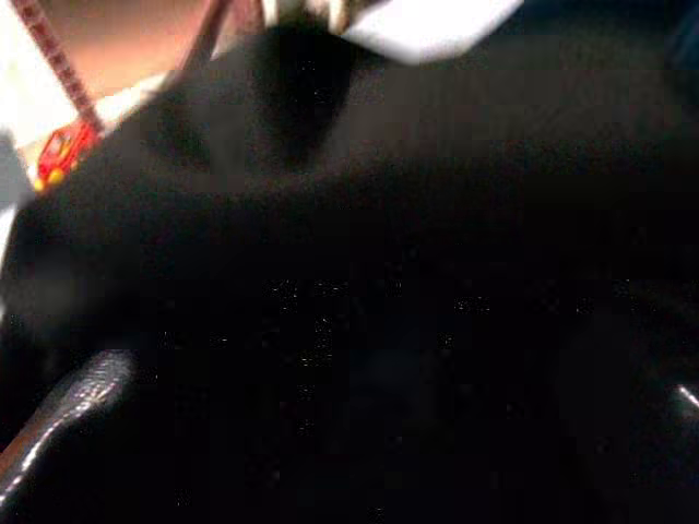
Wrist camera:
Where along the depth axis is pixel (127, 356), counting from the camera?
(A) 6.7 cm (B) 21.2 cm (C) 11.9 cm (D) 3.7 cm
A

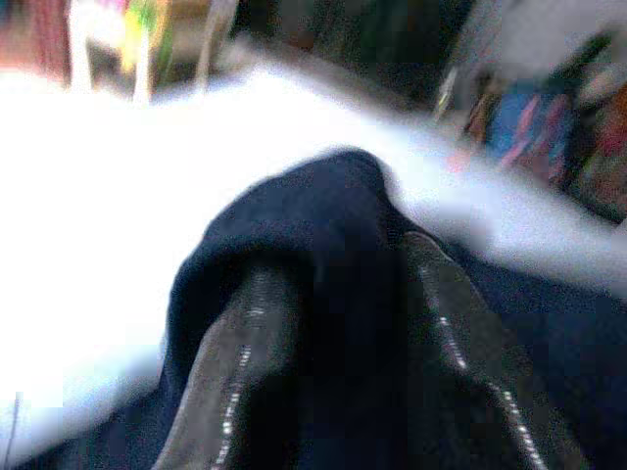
Where along the depth axis is pixel (225, 261), counting from the camera?
(A) 7.4 cm (B) 2.0 cm (C) 14.0 cm (D) 3.9 cm
A

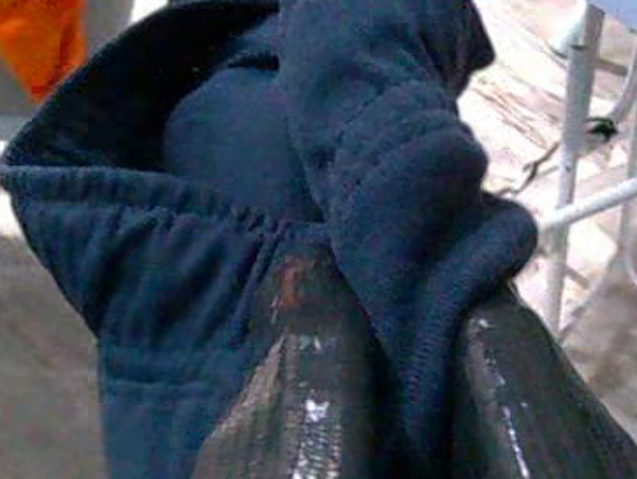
Where along the depth axis is pixel (345, 289), counting from the camera?
(A) 3.2 cm (B) 7.2 cm (C) 4.8 cm (D) 10.9 cm
B

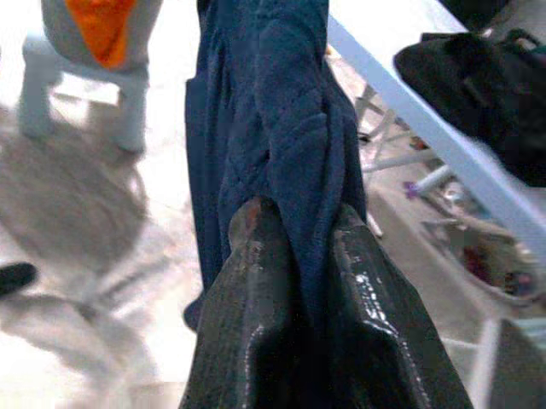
Where along the depth axis is pixel (123, 197), counting from the camera?
(A) 103.2 cm (B) 61.1 cm
A

